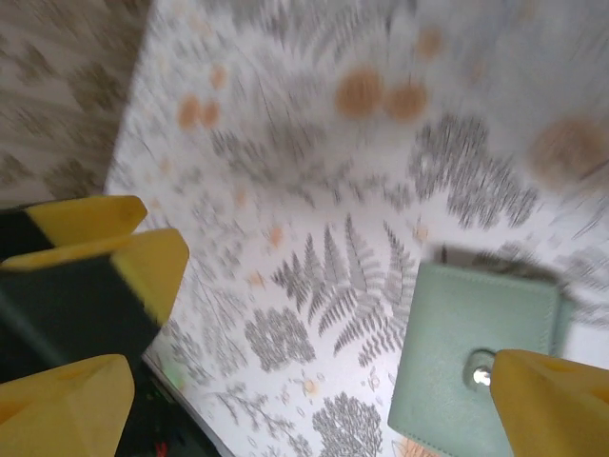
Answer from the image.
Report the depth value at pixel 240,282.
About 33.7 centimeters from the camera.
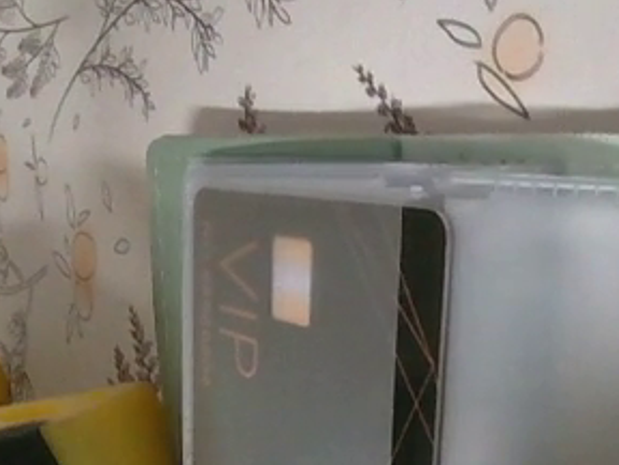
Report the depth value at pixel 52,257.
About 21.0 centimeters from the camera.
